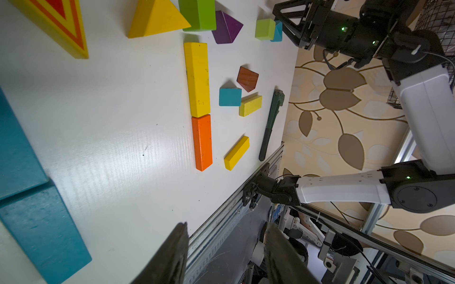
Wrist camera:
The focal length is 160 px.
Query: Does the yellow bar seen at (196, 56) measure less than 2 cm from side to side? (yes/no)
Result: No
